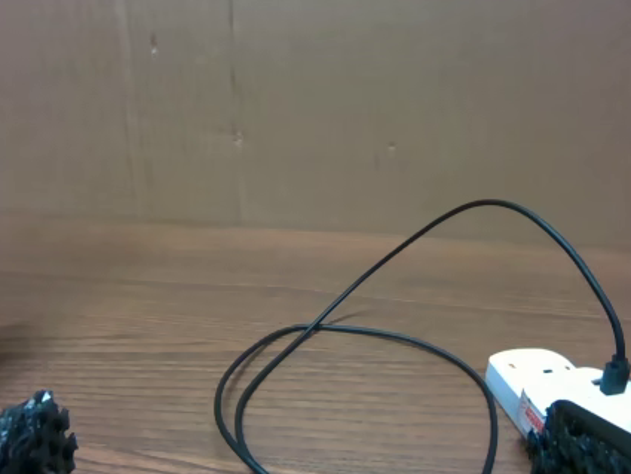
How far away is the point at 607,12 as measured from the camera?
0.505 m

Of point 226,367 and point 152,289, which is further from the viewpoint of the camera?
point 152,289

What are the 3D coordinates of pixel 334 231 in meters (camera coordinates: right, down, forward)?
(0.026, -0.008, 0.638)

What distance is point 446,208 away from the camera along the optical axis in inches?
23.94

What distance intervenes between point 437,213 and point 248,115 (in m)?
0.265

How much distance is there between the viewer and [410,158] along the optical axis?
0.589 meters

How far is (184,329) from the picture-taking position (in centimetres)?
43.4

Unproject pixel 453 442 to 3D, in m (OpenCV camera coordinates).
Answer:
(0.093, 0.137, 0.320)

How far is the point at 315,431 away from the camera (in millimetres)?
326

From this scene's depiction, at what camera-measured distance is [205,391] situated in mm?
360

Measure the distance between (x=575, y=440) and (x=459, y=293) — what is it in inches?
16.71

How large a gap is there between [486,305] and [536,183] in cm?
19.5

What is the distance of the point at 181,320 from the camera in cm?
44.6

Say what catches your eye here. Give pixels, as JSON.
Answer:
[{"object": "strip", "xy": [553, 390]}]

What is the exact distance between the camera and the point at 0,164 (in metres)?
0.663

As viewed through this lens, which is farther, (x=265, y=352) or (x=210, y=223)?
(x=210, y=223)

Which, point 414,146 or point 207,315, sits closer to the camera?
point 207,315

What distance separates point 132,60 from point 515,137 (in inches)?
18.43
